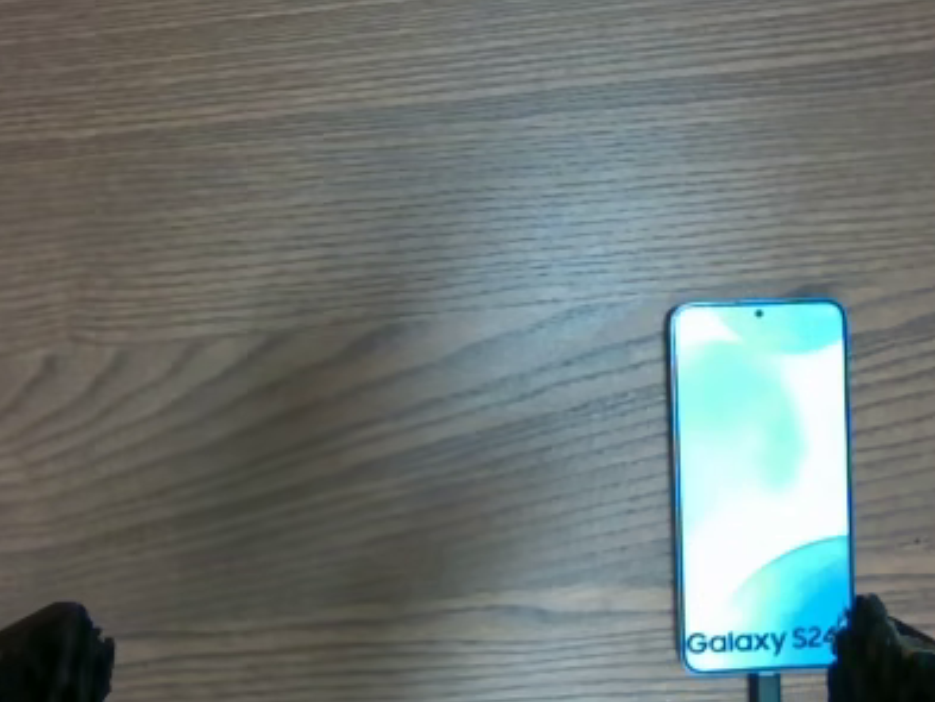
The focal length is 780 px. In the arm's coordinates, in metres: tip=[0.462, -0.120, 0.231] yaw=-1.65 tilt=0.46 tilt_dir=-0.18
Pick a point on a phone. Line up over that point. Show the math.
Phone: at (757, 351)
Where the gripper would land: (448, 455)
Offset right in the image ≈ 0.129 m
Offset up in the image ≈ 0.045 m
Image right, in the arm's axes = (cos(yaw), sin(yaw)) = (cos(-1.65), sin(-1.65)) = (-0.079, -0.997)
Image up, in the arm's axes = (-sin(yaw), cos(yaw)) = (0.997, -0.079)
Move = offset right * image right + offset up * image up = 0.129 * (-0.079, -0.997) + 0.045 * (0.997, -0.079) = (0.035, -0.132) m
Goal = tip + move = (0.462, -0.120) + (0.035, -0.132) = (0.497, -0.252) m
Length of the move = sqrt(0.035^2 + (-0.132)^2) = 0.137 m
Already lined up (within 0.02 m)? 0.137 >= 0.02, so no
